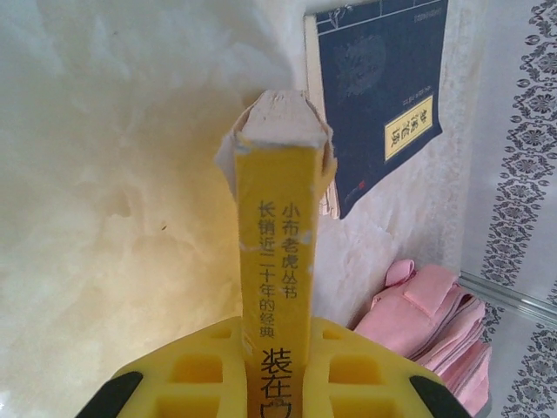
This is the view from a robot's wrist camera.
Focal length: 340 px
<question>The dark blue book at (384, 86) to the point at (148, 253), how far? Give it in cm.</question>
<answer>Roughly 20.3 centimeters</answer>
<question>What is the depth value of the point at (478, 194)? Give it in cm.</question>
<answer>Roughly 64.6 centimeters</answer>
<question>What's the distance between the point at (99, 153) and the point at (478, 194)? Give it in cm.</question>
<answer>Roughly 69.1 centimeters</answer>
